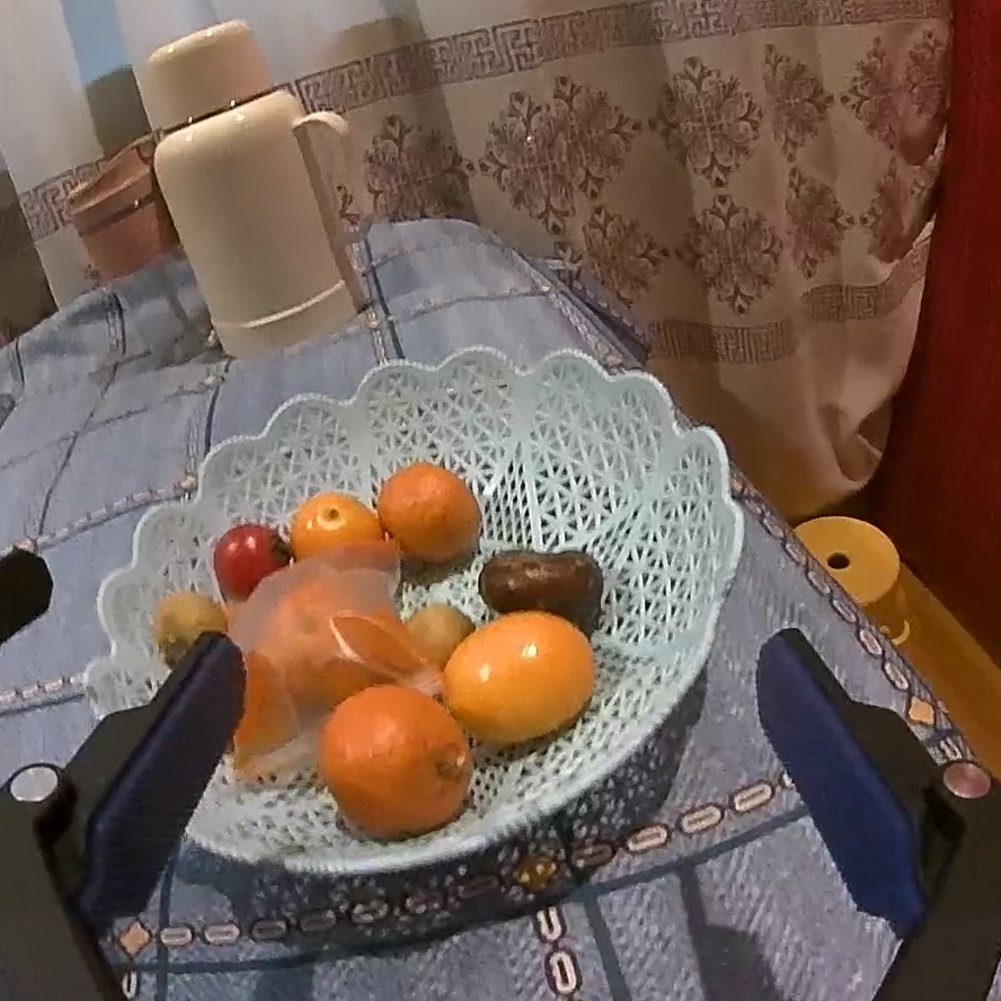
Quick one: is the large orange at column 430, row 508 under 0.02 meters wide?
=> no
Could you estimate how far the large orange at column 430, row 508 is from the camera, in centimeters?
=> 25.3 centimeters
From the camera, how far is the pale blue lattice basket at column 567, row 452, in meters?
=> 0.272 meters
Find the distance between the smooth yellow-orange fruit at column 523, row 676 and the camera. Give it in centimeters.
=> 18.2 centimeters
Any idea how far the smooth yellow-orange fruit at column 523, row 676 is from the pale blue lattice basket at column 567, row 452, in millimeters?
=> 111 millimeters
